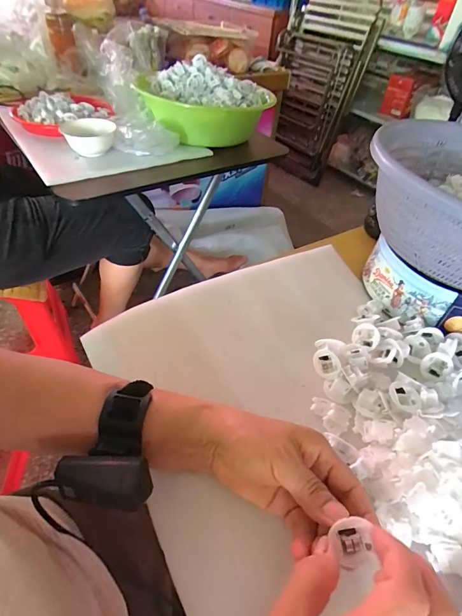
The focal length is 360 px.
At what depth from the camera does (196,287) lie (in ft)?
1.441

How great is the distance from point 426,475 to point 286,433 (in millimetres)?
125

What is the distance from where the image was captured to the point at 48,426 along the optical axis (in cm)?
29.2

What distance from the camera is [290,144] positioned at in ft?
7.229

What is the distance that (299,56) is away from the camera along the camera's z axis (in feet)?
6.941

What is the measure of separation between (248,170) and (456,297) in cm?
136.2

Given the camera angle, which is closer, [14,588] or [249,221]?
[14,588]

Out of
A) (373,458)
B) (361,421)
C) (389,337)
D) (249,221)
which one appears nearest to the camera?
(373,458)

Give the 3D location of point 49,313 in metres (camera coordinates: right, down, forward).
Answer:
(-0.655, 0.020, 1.301)

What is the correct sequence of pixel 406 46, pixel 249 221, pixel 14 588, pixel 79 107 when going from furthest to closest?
pixel 406 46 > pixel 249 221 > pixel 79 107 > pixel 14 588

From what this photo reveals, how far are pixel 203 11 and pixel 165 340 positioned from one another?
269.1 centimetres

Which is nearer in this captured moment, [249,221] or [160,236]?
[160,236]

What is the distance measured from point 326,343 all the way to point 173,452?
197 mm

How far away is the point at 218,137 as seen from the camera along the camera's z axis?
0.925 metres

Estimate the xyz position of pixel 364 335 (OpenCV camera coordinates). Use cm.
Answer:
(15.7, 3.3, 42.4)

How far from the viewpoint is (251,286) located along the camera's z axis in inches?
17.74

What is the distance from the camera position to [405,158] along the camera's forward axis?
486 mm

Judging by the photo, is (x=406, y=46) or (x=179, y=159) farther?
(x=406, y=46)

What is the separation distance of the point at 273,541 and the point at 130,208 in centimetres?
78.1

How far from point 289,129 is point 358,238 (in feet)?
6.093

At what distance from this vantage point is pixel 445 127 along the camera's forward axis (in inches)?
18.51

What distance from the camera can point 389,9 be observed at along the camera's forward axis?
2078mm

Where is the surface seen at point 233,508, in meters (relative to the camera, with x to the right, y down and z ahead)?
(0.002, 0.165, 0.296)
